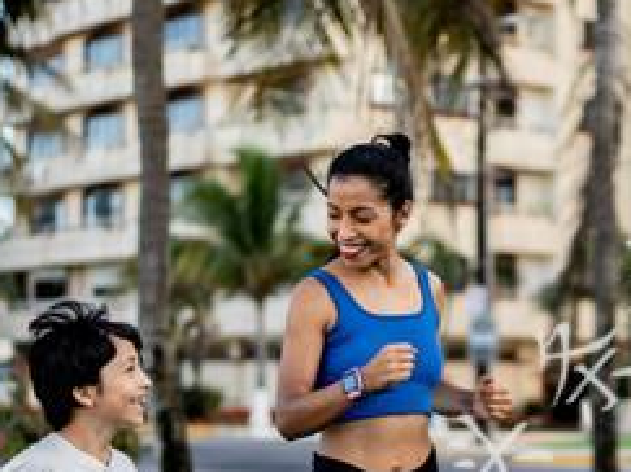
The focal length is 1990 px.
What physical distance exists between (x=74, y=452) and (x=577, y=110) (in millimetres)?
3654

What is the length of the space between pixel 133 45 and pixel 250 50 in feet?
1.32

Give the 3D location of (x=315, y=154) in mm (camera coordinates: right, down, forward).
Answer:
(0, -299, 7288)

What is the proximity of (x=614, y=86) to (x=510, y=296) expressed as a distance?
2.94 ft

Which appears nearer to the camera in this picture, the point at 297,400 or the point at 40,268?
the point at 297,400

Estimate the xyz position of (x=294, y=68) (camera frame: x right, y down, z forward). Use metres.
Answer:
(-0.06, -0.52, 6.17)

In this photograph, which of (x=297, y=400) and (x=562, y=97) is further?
(x=562, y=97)

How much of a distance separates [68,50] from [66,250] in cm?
77

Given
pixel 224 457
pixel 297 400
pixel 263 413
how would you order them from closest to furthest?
pixel 297 400
pixel 224 457
pixel 263 413

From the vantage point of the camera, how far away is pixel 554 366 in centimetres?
544

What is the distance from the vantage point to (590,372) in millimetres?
5120

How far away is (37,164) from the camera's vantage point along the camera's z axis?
20.0 ft

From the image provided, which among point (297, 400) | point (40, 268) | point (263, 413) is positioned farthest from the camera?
point (263, 413)

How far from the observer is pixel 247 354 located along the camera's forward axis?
58.8 feet

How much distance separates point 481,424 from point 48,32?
1991 millimetres

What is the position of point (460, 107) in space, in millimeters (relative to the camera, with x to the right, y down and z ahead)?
(457, -404, 6262)

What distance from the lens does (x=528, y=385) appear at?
6051 millimetres

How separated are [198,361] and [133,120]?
31.2ft

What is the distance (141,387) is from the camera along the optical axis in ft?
10.3

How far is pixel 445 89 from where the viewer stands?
6268mm

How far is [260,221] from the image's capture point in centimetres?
1074

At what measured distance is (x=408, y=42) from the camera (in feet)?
19.3

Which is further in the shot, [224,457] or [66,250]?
[224,457]
